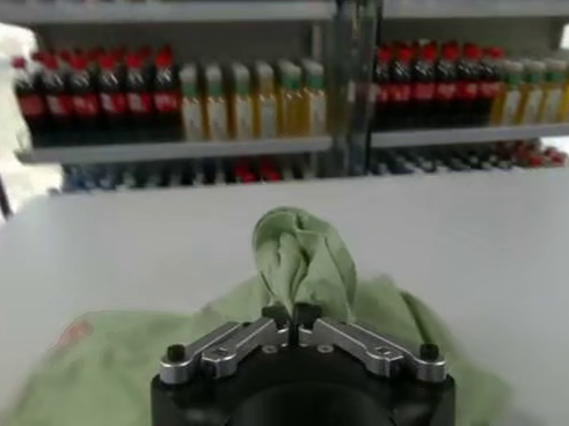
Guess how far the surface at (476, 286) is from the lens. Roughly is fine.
376 mm.

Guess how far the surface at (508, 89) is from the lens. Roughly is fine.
1204 mm.

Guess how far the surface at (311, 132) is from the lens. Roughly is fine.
1142 mm.

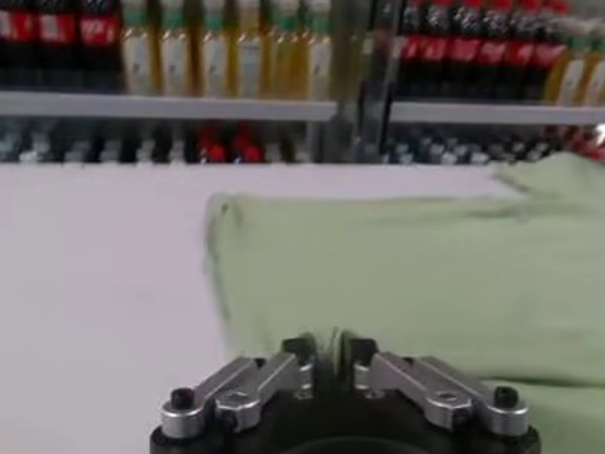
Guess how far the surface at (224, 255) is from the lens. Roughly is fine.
355 mm.

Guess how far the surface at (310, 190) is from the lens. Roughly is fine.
470 mm.

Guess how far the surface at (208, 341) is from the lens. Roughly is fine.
280 mm.

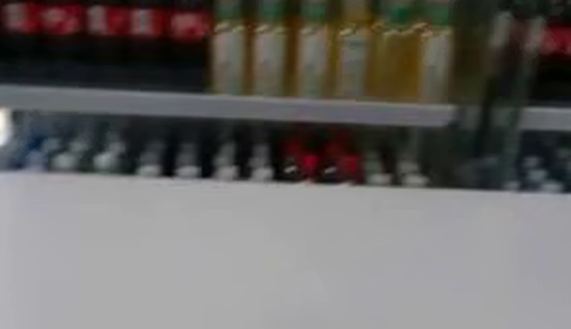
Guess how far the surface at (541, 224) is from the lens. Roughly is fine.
570 mm.

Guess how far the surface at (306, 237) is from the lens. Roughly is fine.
520 mm.

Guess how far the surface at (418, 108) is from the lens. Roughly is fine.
1133 mm.

